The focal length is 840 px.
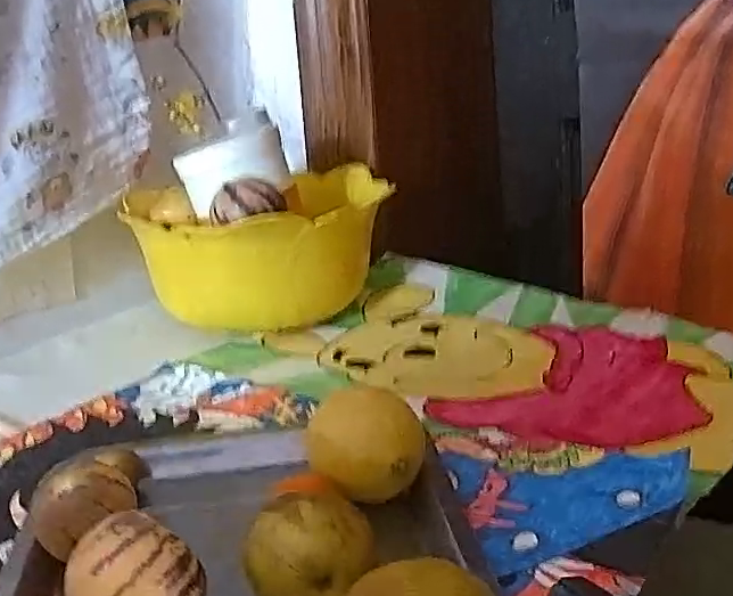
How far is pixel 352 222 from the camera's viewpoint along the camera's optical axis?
604 mm

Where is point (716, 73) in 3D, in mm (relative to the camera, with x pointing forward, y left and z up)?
(748, -336, 217)

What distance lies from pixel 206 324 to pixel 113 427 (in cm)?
14.3

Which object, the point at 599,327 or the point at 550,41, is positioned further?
the point at 550,41

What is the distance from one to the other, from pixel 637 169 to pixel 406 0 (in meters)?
0.282

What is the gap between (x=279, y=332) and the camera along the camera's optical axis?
0.641 metres

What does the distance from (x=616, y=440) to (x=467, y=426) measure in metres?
0.083

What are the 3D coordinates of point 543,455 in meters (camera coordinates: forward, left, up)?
(0.408, -0.088, -0.075)

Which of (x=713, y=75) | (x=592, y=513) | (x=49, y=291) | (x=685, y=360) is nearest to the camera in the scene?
(x=592, y=513)

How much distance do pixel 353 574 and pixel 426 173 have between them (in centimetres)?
57.2

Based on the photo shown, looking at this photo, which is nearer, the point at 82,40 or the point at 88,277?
the point at 82,40

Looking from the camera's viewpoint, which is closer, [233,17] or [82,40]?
[82,40]

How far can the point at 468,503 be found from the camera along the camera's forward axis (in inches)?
15.23

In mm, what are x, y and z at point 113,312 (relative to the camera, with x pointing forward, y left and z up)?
(703, 214, -11)

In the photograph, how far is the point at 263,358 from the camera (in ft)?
1.954

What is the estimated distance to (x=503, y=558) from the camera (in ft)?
1.126

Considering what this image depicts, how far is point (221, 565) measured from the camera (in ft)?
1.166

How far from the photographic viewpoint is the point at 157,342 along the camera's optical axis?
64.0 cm

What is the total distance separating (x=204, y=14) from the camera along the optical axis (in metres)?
0.743

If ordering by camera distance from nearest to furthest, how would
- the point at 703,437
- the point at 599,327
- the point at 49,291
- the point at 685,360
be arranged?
the point at 703,437, the point at 685,360, the point at 599,327, the point at 49,291

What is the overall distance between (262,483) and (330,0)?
0.454 metres

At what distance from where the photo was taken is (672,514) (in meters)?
0.340

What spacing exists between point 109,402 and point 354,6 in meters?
0.398
